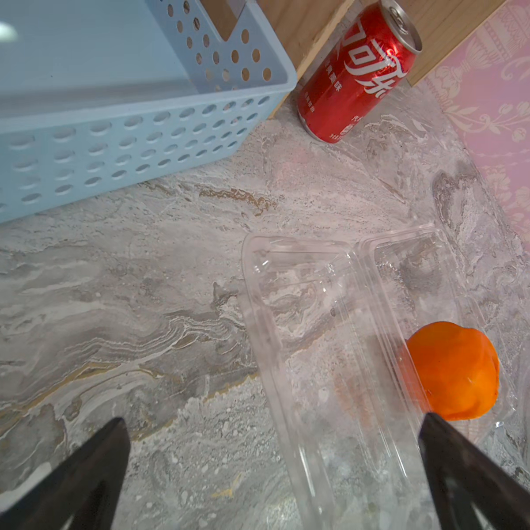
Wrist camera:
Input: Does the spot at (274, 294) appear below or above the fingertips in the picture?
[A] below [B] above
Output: B
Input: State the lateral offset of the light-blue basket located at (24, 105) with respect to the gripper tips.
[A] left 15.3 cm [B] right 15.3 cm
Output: A
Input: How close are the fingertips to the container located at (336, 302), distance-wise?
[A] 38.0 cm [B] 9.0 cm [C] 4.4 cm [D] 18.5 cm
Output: D
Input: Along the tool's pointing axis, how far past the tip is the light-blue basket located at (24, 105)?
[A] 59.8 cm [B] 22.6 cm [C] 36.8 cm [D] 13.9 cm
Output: D
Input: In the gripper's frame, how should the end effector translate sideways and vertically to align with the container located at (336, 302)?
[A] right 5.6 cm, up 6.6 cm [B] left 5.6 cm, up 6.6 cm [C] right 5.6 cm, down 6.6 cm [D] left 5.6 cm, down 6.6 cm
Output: C
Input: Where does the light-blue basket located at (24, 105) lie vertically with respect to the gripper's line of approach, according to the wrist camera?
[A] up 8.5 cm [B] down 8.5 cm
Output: A
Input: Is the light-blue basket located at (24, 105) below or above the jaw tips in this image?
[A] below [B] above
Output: B
